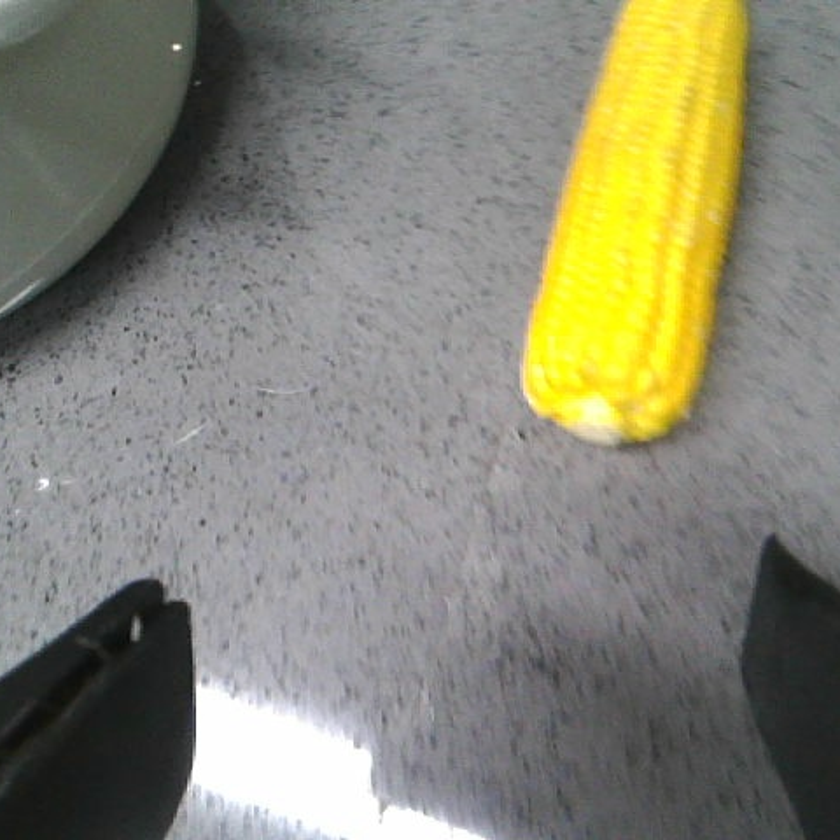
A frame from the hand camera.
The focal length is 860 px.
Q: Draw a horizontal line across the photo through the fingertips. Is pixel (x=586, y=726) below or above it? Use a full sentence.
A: In the photo, pixel (x=586, y=726) is below the fingertips.
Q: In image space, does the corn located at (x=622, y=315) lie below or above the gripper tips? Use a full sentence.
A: In the image, the corn located at (x=622, y=315) is above the gripper tips.
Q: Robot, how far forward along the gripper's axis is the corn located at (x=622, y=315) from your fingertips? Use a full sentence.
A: The forward distance from the fingertips along the gripper's pointing direction to the corn located at (x=622, y=315) is 12.3 centimetres.
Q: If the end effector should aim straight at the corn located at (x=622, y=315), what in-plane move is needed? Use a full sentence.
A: The end effector points straight at the corn located at (x=622, y=315) after shifting 4.2 centimetres to the right and 1.2 centimetres up.
